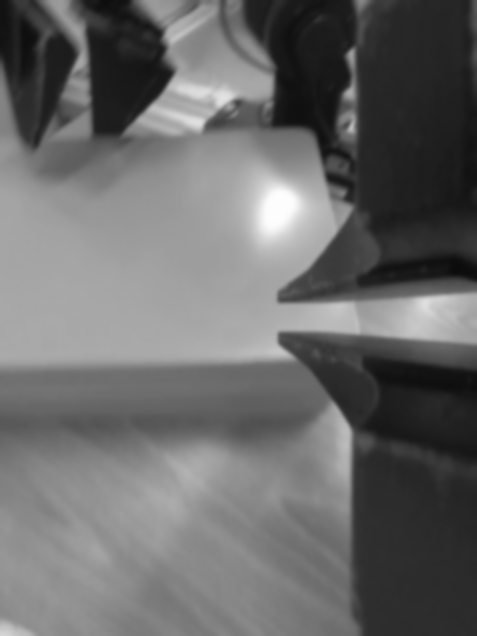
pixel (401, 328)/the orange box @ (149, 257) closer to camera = The orange box @ (149, 257).
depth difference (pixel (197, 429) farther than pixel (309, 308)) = 1.6 in.
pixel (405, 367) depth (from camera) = 2.1 in.
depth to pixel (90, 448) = 9.2 in.
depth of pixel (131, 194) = 9.9 in.
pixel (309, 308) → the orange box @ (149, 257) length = 3.7 in.
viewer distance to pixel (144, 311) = 8.0 in.
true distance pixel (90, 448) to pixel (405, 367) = 8.9 in.
